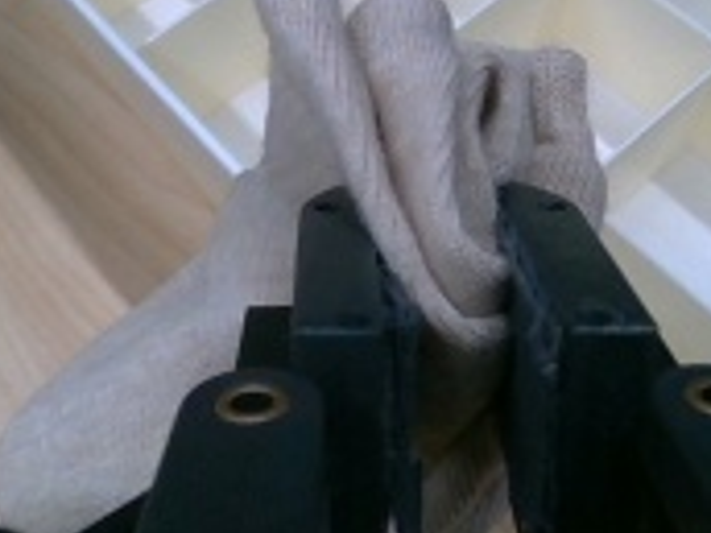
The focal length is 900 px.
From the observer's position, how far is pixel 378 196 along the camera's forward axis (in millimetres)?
90

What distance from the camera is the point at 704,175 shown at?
0.279 meters

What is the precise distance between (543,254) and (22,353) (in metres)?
0.221

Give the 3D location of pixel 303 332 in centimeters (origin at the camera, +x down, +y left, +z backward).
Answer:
(0.5, 0.4, -7.3)

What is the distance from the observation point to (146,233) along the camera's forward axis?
0.284m

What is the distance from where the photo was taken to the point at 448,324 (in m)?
0.090

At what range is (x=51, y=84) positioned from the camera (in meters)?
0.310

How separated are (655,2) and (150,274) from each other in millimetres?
170

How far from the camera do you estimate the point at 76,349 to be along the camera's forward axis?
0.885 feet

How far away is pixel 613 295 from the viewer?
0.255ft

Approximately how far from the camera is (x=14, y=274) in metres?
0.281

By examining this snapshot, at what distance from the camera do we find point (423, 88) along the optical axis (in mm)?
93

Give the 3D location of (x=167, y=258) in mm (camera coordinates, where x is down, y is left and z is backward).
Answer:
(-3, 58, -280)

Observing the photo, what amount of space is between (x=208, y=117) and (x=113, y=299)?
68mm

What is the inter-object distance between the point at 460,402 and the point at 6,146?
0.819 feet

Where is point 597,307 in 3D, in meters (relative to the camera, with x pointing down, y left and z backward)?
(0.003, -0.020, -0.076)
